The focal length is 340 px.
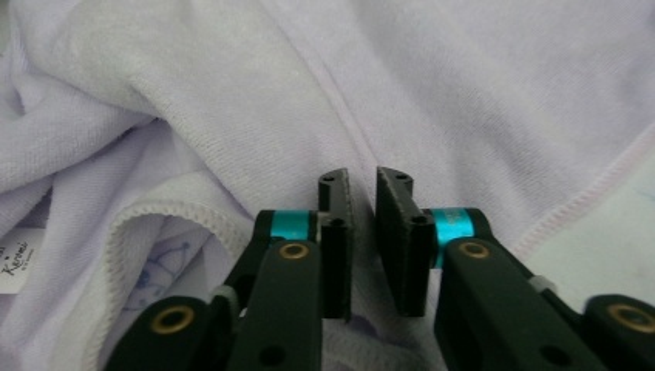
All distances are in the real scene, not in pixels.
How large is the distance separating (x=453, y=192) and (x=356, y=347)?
0.062 metres

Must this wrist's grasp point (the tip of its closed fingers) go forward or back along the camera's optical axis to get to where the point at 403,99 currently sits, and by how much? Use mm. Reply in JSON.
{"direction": "forward", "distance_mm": 37}

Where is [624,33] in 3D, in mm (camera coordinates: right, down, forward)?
(129, -66, 145)

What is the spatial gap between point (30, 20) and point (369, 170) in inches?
6.51

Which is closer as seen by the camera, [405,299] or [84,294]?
[405,299]

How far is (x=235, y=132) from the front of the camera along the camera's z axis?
0.115 m

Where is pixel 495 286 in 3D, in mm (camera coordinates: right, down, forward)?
(29, 17, 57)

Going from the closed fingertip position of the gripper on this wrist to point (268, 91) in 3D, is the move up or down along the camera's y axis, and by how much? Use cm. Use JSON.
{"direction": "up", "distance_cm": 4.3}

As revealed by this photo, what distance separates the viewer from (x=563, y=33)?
0.148 meters

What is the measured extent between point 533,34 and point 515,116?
0.049 m

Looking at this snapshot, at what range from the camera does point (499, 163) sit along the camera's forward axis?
12.8 cm

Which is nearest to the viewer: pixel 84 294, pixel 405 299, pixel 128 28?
pixel 405 299

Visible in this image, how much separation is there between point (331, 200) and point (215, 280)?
0.059 meters

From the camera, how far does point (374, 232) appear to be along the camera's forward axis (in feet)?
0.333

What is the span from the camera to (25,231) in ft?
0.463

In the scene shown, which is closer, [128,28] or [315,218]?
[315,218]

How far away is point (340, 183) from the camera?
96mm

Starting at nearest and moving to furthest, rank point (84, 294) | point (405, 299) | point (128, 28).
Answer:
1. point (405, 299)
2. point (84, 294)
3. point (128, 28)

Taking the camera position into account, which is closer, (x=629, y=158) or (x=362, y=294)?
(x=362, y=294)

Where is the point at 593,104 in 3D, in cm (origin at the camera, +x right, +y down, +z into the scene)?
(10.8, -3.3, 13.4)

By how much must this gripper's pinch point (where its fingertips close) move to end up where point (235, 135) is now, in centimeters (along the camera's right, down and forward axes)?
(-4.0, -2.4, 0.2)

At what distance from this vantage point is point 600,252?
11.0 centimetres

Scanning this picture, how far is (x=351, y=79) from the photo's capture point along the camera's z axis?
6.07 inches

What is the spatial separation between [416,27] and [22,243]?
0.196m

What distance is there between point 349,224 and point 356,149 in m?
0.053

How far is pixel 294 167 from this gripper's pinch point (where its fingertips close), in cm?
2.4

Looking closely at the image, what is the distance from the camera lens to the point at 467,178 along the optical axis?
0.125 m
